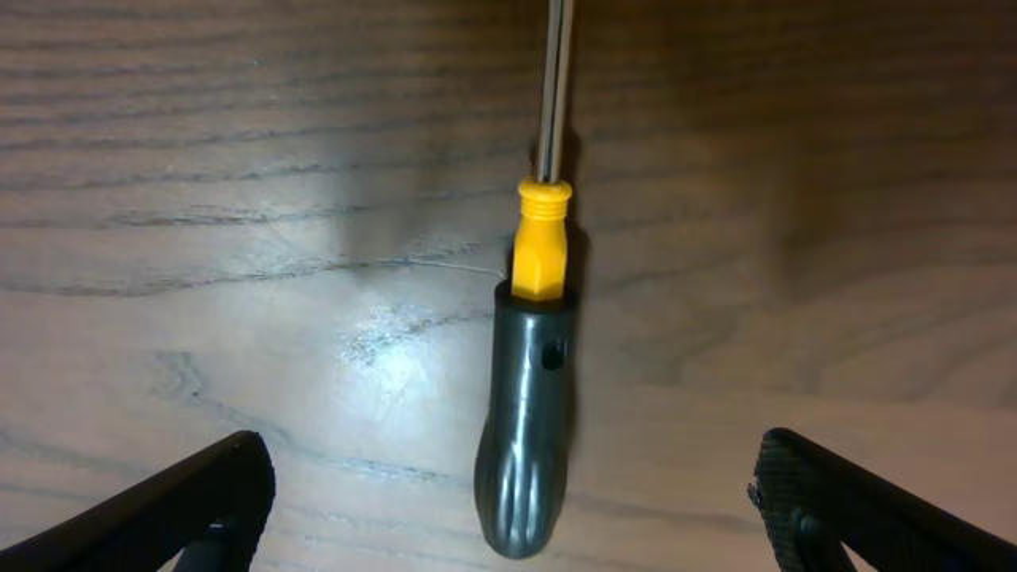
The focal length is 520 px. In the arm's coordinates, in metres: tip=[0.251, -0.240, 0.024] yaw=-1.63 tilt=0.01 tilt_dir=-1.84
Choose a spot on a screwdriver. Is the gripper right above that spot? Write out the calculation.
Screwdriver: at (531, 366)
Going straight down, the gripper lands at: (502, 402)
Offset right in the picture ≈ 0.005 m
Offset up in the picture ≈ 0.010 m
Picture right, in the arm's axes = (cos(yaw), sin(yaw)) = (cos(-1.63), sin(-1.63)) = (-0.059, -0.998)
Picture up, in the arm's axes = (-sin(yaw), cos(yaw)) = (0.998, -0.059)
Move = offset right · picture right + offset up · picture up = 0.005 · (-0.059, -0.998) + 0.010 · (0.998, -0.059) = (0.010, -0.006) m
Target = tip + move = (0.251, -0.240) + (0.010, -0.006) = (0.261, -0.246) m
Distance to move = √(0.010² + (-0.006)²) = 0.012 m
Lined up (within 0.02 m)? 0.012 < 0.02, so yes
